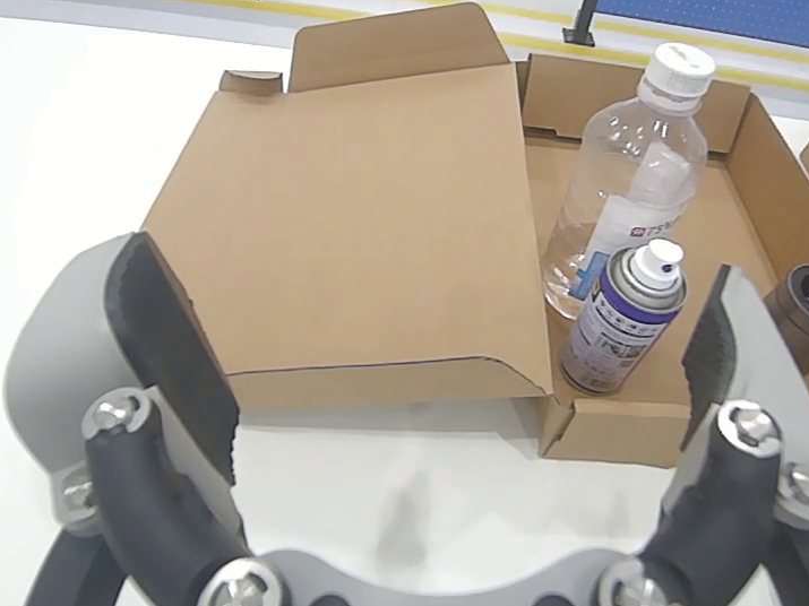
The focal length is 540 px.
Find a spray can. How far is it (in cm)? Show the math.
Pixel: (639, 292)
Edges: (590, 296), (660, 334)
Size in pixels = sqrt((660 - 590)^2 + (334 - 296)^2) = 80 px
Real size: about 3.9 cm
Distance from the camera = focal length * real size / size in pixels = 540 * 3.9 / 80 = 26.3 cm
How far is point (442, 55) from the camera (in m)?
0.463
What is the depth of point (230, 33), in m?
2.080
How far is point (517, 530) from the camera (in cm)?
27.8
